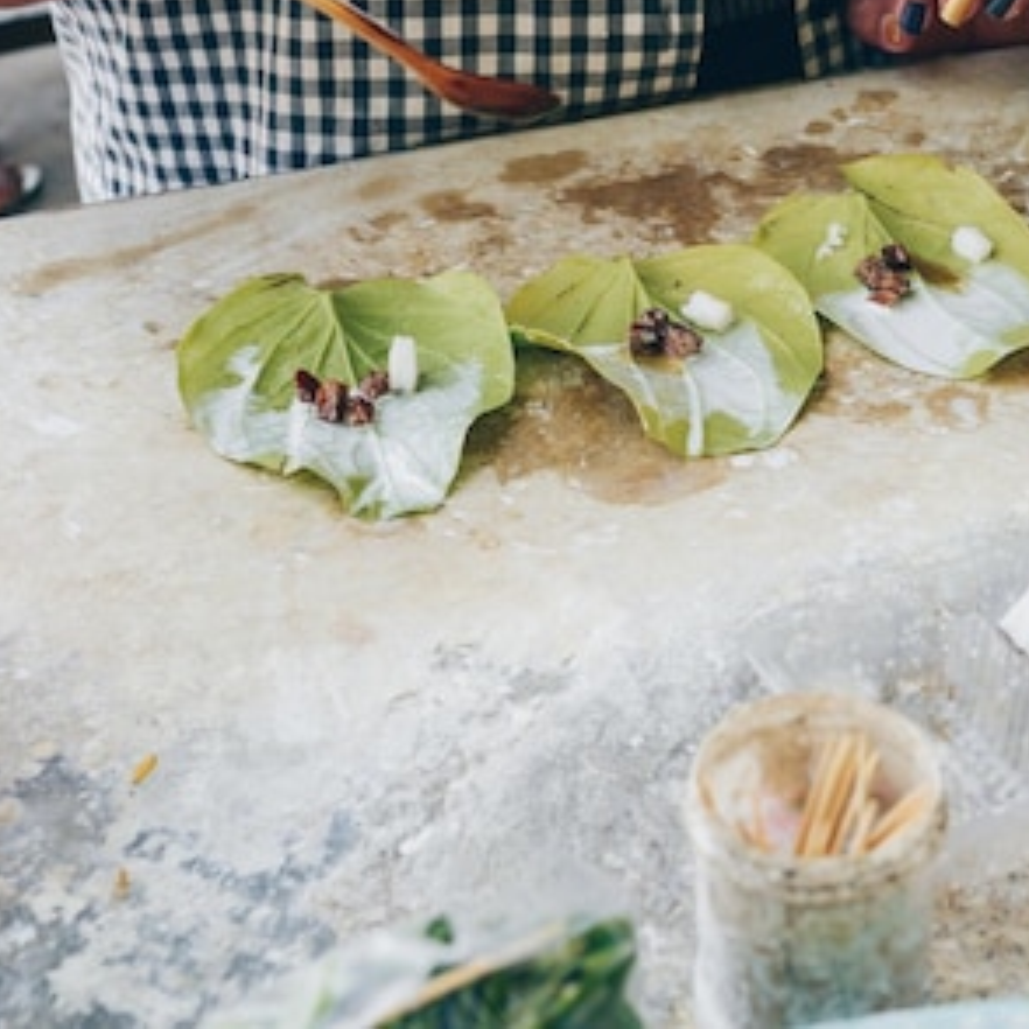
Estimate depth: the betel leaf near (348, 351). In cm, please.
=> About 84.1 cm.
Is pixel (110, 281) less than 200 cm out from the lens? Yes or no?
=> Yes.
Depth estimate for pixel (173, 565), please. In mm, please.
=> About 767 mm.
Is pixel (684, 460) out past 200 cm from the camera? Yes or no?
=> No.
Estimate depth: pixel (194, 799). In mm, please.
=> About 696 mm.
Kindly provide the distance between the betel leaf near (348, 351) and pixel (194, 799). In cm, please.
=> About 18.9 cm.
